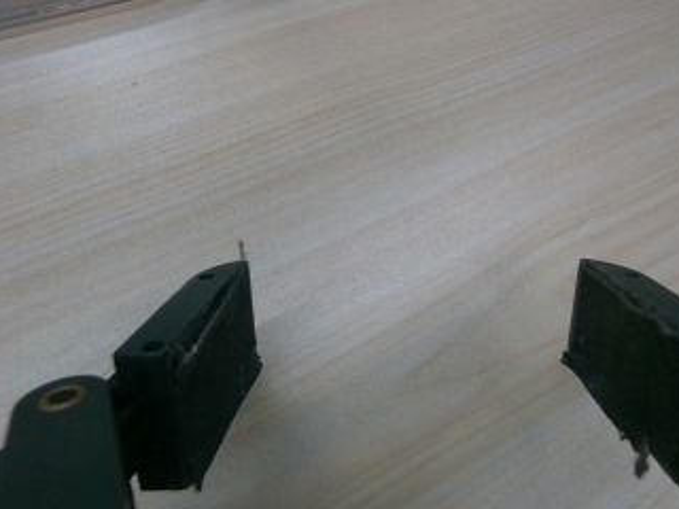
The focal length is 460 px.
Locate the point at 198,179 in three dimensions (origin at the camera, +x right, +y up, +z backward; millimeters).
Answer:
(-39, 21, -133)

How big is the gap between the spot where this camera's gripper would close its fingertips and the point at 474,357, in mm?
25

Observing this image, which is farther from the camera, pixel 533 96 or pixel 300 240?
pixel 533 96

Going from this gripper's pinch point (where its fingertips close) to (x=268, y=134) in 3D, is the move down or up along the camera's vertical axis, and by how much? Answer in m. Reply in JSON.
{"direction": "up", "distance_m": 0.044}

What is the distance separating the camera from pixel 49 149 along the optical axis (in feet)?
0.44

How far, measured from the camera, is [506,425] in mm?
109

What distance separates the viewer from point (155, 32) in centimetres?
15.5

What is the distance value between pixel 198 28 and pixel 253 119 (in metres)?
0.04

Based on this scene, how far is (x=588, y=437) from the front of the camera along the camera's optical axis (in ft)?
0.35

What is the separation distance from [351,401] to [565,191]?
0.09m

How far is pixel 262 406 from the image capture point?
109 millimetres

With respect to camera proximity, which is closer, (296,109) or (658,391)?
(658,391)

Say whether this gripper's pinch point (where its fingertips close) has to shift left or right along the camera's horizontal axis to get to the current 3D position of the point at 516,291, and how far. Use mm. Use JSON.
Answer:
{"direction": "right", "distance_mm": 30}

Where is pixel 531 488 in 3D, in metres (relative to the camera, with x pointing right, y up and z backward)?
(0.045, -0.055, -0.103)

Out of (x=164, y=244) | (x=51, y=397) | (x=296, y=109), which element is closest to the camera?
(x=51, y=397)

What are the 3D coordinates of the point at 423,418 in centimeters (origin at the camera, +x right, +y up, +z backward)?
(2.0, -3.9, -10.9)

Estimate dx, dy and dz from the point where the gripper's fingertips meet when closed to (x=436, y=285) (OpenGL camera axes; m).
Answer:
(0.007, -0.001, -0.011)

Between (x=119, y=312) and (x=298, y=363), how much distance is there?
0.04 meters

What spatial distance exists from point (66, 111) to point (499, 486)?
155 millimetres

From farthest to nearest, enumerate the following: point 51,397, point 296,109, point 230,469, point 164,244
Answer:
point 296,109 > point 164,244 > point 230,469 > point 51,397

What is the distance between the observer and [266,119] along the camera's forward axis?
0.14 metres

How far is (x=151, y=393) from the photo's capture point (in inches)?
2.51

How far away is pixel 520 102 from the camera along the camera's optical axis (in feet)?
0.50

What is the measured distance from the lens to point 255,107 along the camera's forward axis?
14.5 centimetres

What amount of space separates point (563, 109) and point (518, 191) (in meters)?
0.04

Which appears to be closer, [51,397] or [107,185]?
[51,397]

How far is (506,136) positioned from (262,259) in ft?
0.28
